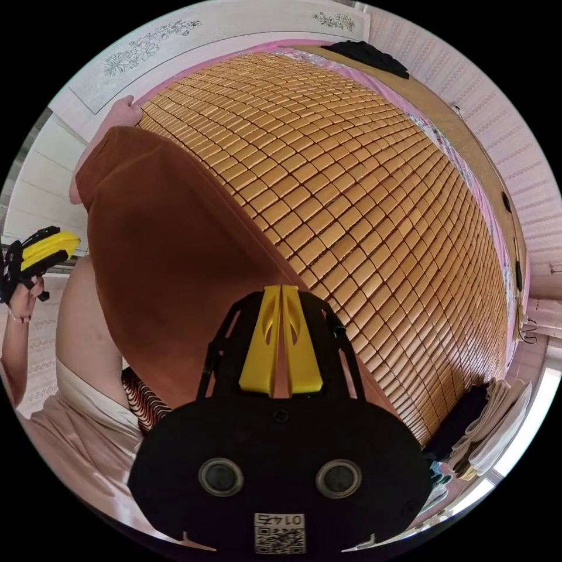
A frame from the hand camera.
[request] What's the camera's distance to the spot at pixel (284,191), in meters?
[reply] 0.202
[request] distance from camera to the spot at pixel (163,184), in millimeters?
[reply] 183
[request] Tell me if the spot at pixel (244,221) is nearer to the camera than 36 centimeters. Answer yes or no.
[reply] Yes.
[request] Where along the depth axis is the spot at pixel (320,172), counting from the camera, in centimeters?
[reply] 20.5
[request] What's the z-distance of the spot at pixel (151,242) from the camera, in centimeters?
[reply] 18.2
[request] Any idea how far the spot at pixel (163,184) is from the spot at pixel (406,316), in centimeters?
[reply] 43.2
